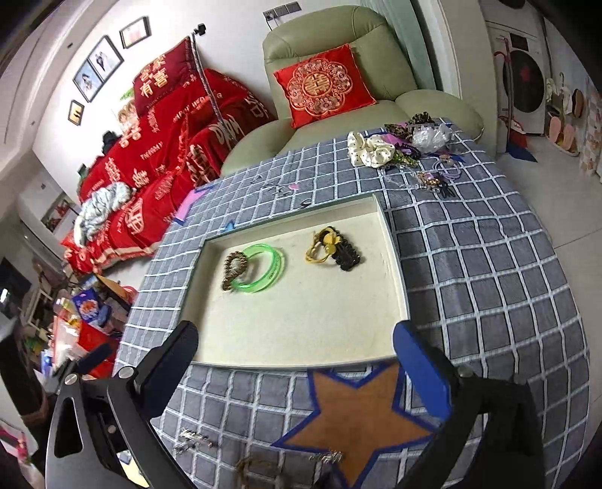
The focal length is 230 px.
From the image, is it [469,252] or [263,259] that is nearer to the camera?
[469,252]

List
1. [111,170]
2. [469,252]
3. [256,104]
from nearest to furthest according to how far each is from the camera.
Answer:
[469,252]
[256,104]
[111,170]

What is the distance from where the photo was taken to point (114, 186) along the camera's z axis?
163.2 centimetres

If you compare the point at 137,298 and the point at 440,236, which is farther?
the point at 137,298

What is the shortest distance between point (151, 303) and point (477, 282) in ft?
1.751

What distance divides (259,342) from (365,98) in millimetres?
1022

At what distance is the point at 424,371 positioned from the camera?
0.072 m

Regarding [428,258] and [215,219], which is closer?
[428,258]

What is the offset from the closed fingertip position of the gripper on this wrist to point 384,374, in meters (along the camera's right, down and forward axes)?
(0.083, 0.074, 0.057)

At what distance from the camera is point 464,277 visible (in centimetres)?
20.3

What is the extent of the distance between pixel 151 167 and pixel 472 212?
209.2 centimetres

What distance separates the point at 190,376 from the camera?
266 mm

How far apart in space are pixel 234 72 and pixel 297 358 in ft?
6.131

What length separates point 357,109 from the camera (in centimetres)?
82.2

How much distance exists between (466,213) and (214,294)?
0.382 m

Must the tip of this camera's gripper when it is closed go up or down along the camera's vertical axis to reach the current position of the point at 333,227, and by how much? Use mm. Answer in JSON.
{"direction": "up", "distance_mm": 80}

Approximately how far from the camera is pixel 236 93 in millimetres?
1265

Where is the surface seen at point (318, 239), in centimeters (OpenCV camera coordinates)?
(3.2, -2.4, 30.9)

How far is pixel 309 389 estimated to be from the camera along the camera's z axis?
0.206m

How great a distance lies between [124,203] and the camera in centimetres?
156.6

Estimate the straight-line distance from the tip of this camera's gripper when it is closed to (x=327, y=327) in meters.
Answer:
0.121

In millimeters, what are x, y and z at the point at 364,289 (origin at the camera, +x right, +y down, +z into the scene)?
(77, 36, 249)

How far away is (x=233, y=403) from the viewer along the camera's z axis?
0.223 m

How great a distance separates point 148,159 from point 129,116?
509 millimetres

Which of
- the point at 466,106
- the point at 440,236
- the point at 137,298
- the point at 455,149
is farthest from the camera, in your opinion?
the point at 466,106

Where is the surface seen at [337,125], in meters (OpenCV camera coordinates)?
(0.169, -0.522, 0.796)

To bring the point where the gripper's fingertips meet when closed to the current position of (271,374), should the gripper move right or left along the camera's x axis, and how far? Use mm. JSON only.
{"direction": "left", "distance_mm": 27}
